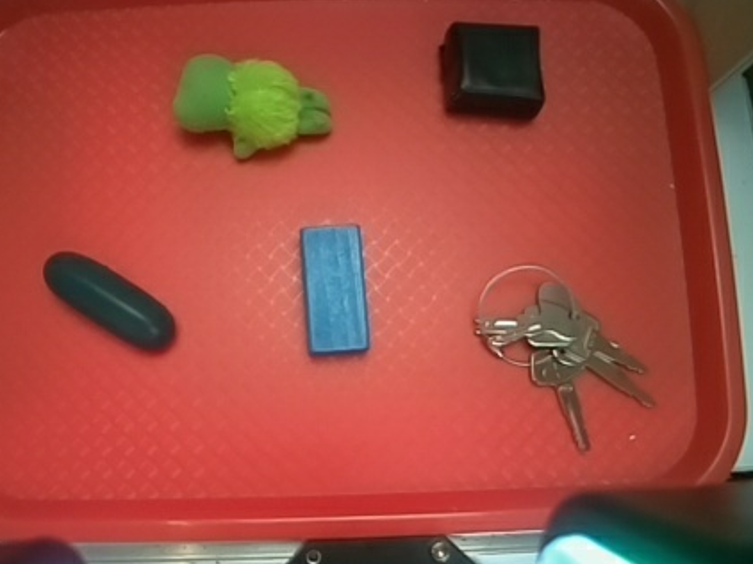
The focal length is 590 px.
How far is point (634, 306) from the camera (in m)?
0.30
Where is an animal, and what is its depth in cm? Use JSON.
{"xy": [248, 100], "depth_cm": 27.9}
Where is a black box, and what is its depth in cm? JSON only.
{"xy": [493, 70], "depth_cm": 28.7}
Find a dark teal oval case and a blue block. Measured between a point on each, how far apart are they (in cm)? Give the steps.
Dark teal oval case: at (111, 302), depth ≈ 27.9 cm
Blue block: at (336, 286), depth ≈ 28.7 cm
Offset in the image plane ≈ 10.7 cm
Depth offset = 28.7 - 27.9 = 0.8 cm
Total distance = sqrt(offset in the image plane^2 + depth offset^2) = sqrt(10.7^2 + 0.8^2) = 10.7 cm
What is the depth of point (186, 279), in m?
0.30
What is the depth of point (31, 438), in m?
0.29
